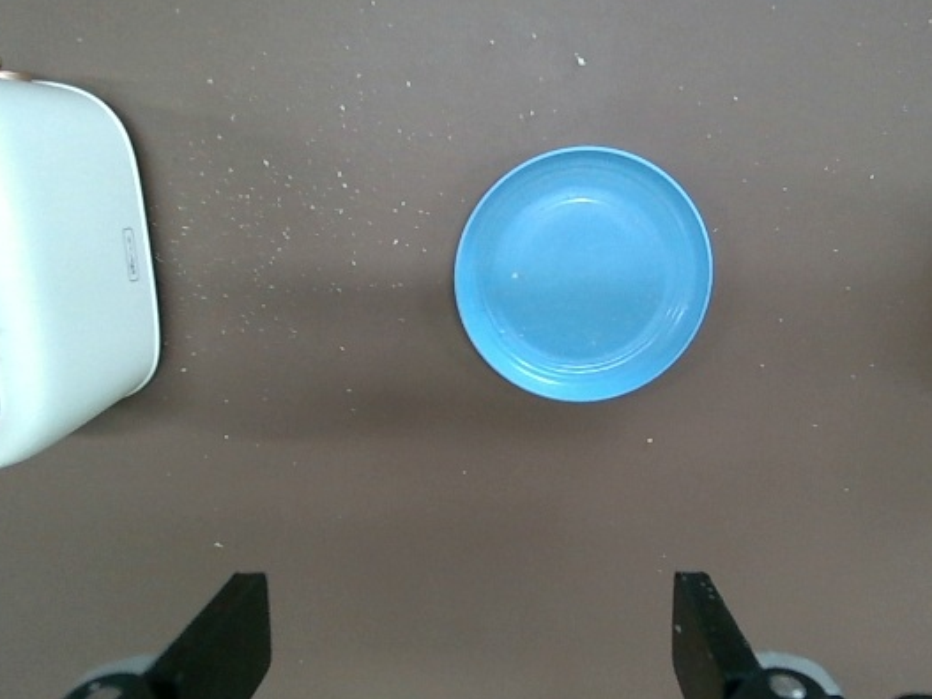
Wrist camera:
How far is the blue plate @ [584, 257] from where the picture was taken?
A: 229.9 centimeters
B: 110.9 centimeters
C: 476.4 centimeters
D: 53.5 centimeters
D: 53.5 centimeters
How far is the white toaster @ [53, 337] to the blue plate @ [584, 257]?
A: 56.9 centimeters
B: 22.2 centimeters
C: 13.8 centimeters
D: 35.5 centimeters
D: 35.5 centimeters
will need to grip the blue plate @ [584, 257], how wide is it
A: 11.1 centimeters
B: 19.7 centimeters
B: 19.7 centimeters
